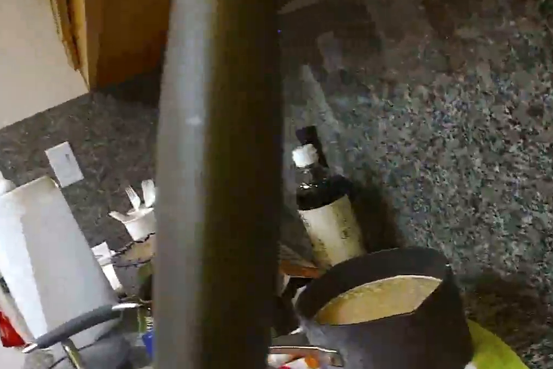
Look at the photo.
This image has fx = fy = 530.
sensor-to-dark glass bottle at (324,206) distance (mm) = 682
